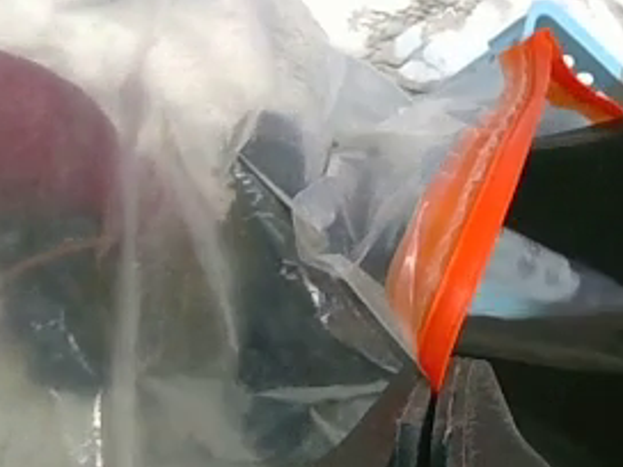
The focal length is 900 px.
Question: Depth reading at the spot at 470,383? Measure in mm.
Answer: about 127 millimeters

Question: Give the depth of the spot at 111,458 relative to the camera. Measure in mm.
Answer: about 287 millimeters

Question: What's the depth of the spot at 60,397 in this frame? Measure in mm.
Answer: about 292 millimeters

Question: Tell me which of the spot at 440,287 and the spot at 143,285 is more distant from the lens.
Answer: the spot at 143,285

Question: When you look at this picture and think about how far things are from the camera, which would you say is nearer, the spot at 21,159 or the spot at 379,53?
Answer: the spot at 21,159

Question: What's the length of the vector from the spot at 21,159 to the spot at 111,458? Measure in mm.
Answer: about 94 millimeters

